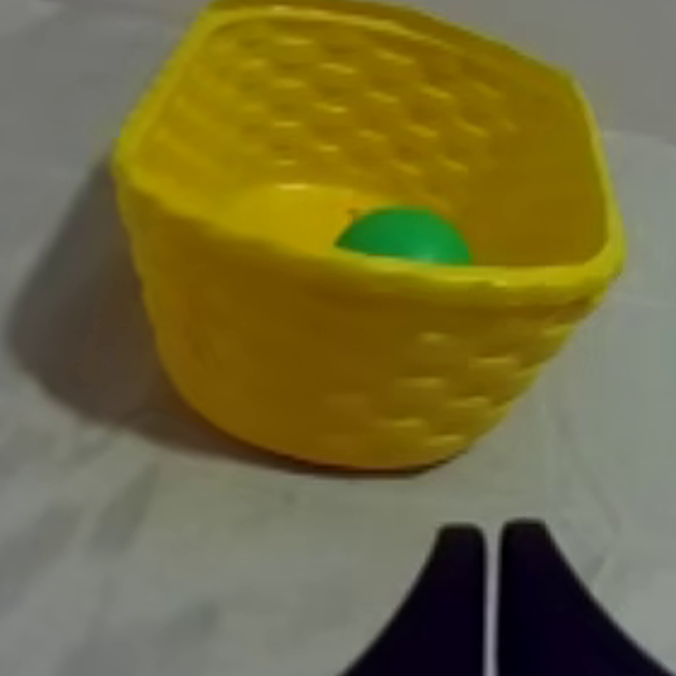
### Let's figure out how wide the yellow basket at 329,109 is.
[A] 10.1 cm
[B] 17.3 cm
B

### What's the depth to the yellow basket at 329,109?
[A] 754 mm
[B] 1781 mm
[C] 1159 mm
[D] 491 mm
D

